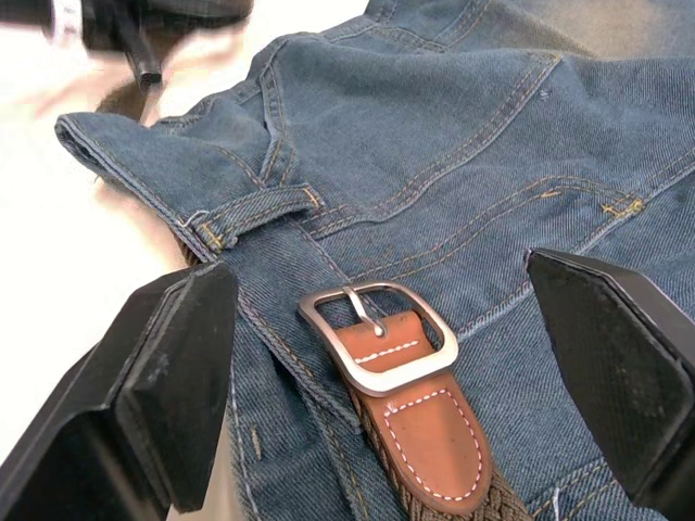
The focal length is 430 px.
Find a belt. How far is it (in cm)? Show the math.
Location: (428, 439)
Edges: (367, 435), (459, 386)
Apparent size = sqrt((459 - 367)^2 + (435 - 386)^2) = 104 px
Actual size: about 3.1 cm
Distance from the camera = focal length * actual size / apparent size = 430 * 3.1 / 104 = 12.8 cm
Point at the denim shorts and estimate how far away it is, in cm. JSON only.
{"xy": [424, 141], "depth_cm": 22.6}
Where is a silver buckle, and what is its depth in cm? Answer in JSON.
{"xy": [375, 384], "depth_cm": 12.4}
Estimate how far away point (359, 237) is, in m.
0.186
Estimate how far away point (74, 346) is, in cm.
16.6
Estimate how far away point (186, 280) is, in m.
0.077
